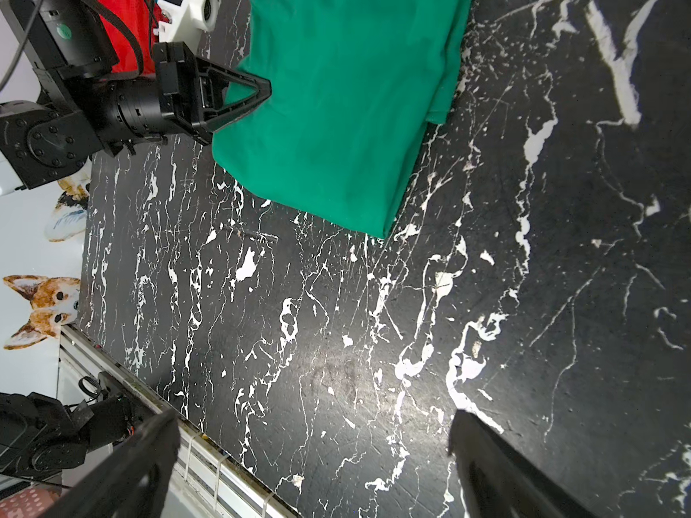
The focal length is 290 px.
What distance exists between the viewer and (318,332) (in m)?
0.292

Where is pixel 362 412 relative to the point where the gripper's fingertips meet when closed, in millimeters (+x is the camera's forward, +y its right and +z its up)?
(175, 24, -80)

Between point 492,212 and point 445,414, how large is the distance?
150 mm

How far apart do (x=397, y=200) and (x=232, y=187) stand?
0.698 feet

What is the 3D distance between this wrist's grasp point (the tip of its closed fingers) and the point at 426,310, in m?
0.171

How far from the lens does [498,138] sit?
0.748 feet

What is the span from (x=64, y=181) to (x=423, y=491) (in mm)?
803

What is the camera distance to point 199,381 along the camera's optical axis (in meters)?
0.374

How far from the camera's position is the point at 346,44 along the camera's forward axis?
26.6cm

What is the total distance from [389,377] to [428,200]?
14.5 cm

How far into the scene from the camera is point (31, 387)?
56.2 centimetres

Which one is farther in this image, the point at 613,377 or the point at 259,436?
the point at 259,436

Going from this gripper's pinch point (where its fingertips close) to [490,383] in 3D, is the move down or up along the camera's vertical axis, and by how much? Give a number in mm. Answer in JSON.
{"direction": "down", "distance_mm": 34}

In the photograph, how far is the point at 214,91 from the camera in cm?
27.7

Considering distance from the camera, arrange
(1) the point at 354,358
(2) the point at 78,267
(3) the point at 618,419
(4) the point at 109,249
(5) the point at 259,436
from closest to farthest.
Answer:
(3) the point at 618,419, (1) the point at 354,358, (5) the point at 259,436, (4) the point at 109,249, (2) the point at 78,267

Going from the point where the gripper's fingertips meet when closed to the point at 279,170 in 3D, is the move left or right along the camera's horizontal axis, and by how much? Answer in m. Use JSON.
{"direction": "left", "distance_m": 0.061}

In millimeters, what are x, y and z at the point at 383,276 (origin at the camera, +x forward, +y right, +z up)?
(264, 32, -15)

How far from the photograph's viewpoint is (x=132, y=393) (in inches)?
17.42

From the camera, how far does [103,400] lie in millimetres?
422

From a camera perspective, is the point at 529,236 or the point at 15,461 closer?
the point at 529,236

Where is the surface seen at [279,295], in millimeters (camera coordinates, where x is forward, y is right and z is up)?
(315, -75, -38)

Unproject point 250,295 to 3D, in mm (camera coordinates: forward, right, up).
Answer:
(334, -114, -41)

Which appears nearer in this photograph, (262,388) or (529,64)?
(529,64)

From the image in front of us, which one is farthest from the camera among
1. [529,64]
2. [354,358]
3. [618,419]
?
[354,358]

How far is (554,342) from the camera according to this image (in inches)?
8.27

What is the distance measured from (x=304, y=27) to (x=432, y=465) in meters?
0.391

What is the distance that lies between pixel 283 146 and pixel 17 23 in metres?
0.212
